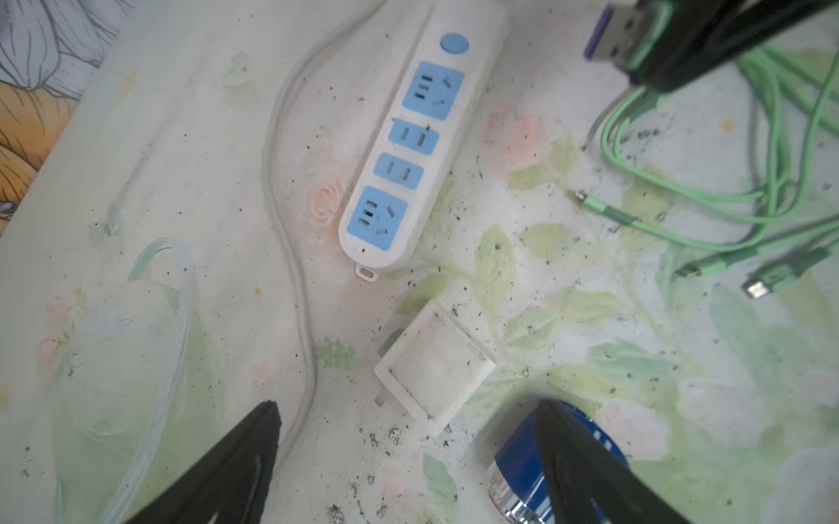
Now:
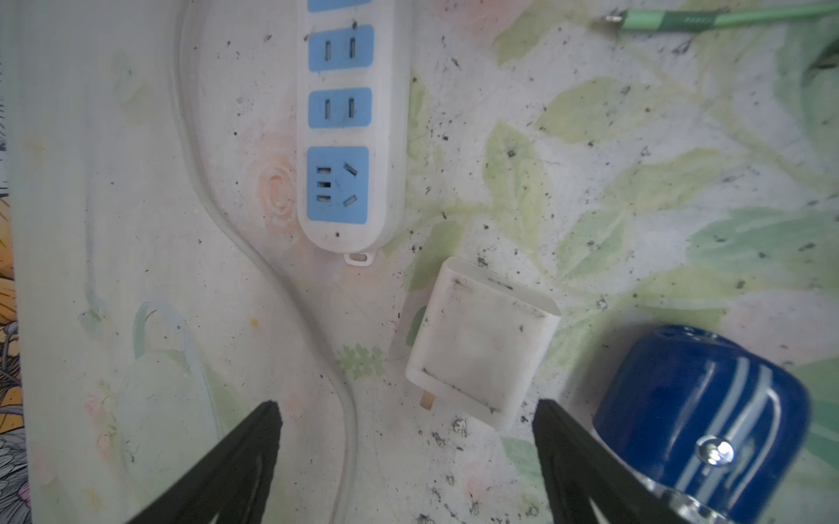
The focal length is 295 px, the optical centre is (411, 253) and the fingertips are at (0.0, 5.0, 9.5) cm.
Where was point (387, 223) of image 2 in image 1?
[400, 258]
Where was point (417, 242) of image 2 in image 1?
[414, 279]
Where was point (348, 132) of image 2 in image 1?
[398, 188]
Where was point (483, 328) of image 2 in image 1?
[443, 353]
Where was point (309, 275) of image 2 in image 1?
[321, 271]
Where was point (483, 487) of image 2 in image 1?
[395, 493]
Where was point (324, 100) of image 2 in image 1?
[390, 161]
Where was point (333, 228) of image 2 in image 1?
[362, 245]
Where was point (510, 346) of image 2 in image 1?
[457, 373]
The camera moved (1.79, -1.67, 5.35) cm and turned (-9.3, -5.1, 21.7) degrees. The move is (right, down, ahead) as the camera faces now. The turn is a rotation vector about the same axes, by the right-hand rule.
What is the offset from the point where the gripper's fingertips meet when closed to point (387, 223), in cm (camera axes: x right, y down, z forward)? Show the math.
Same point in image 1: (400, 258)
Lens distortion: small
Without the rotation = (400, 258) rotated by (9.3, 5.1, -21.7) degrees = (419, 210)
Disparity in x = 419 - 387 = 32 px
Pixels from centre = 419 - 411 = 8 px
Depth = (focal length * move right - pixels from centre * move ahead) / disparity = (295 * 1.79 - 8 * 5.35) / 32 = (528.05 - 42.8) / 32 = 485.25 / 32 = 15.2 cm
Right of the camera ≈ -1.2 cm
Down from the camera ≈ -1.4 cm
From the fingertips = (right, down, depth) - fingertips = (-1.2, -1.4, 15.2) - (0.0, 5.0, 9.5) = (-1.2, -6.4, 5.7) cm
If I closed now, would that point be between the fingertips? no
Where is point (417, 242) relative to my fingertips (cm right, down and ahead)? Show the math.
Same point in image 1: (414, 279)
Lens distortion: small
Without the rotation = (414, 279) rotated by (9.3, 5.1, -21.7) degrees = (440, 224)
Disparity in x = 440 - 417 = 23 px
Pixels from centre = 440 - 411 = 29 px
Depth = (focal length * move right - pixels from centre * move ahead) / disparity = (295 * 1.79 - 29 * 5.35) / 23 = (528.05 - 155.15) / 23 = 372.9 / 23 = 16.2 cm
Right of the camera = (x - centre x) * depth / focal length = (417 - 411) * 16.2 / 295 = 0.3 cm
Down from the camera = (y - centre y) * depth / focal length = (242 - 253) * 16.2 / 295 = -0.6 cm
From the fingertips = (right, down, depth) - fingertips = (0.3, -0.6, 16.2) - (0.0, 5.0, 9.5) = (0.3, -5.6, 6.7) cm
If I closed now, would that point be between the fingertips? no
